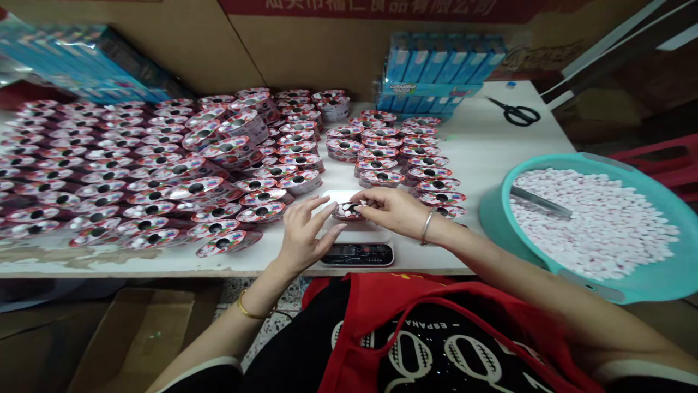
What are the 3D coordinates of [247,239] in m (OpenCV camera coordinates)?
(-0.188, 0.108, 0.324)

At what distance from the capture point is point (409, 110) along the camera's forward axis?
17.79 inches

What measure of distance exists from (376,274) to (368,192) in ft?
0.546

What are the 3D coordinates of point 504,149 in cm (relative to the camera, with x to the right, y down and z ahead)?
(43.0, -17.1, 46.6)

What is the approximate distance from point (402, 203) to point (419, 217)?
2.8 centimetres

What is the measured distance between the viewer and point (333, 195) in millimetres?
372

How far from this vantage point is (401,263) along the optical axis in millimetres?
349

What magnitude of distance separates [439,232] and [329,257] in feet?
0.751

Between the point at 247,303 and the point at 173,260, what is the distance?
0.841ft

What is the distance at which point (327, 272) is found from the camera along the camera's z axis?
1.118ft

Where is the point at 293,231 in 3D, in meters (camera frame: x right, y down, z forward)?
(-0.076, 0.065, 0.240)

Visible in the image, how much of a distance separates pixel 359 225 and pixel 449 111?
0.460m

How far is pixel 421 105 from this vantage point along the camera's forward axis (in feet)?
1.439

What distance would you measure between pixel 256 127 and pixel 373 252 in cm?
40.9

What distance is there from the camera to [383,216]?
210 millimetres

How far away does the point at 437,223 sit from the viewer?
0.597 ft

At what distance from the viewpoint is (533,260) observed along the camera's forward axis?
26.5 cm

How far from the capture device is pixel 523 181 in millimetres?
357
